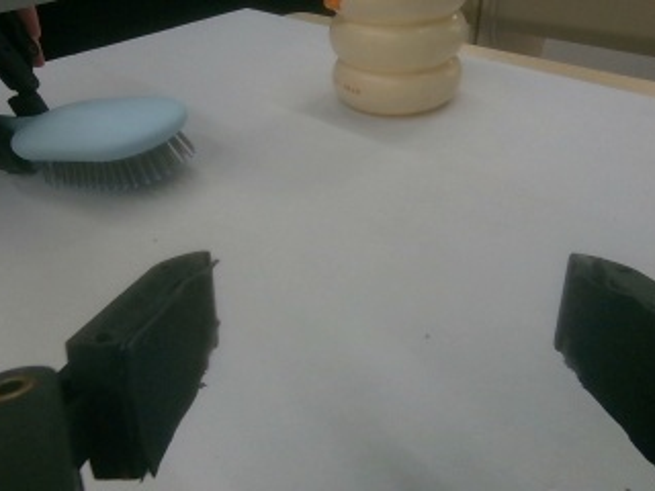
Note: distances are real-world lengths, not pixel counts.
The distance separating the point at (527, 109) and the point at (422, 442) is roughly 29 cm.
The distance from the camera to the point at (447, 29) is 31 cm.
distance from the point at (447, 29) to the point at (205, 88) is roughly 22 cm
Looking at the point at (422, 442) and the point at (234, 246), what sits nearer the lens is the point at (422, 442).
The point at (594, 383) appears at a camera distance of 9 cm.
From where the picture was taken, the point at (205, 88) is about 42 cm away.
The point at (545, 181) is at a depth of 27 cm.
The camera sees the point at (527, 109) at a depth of 34 cm.
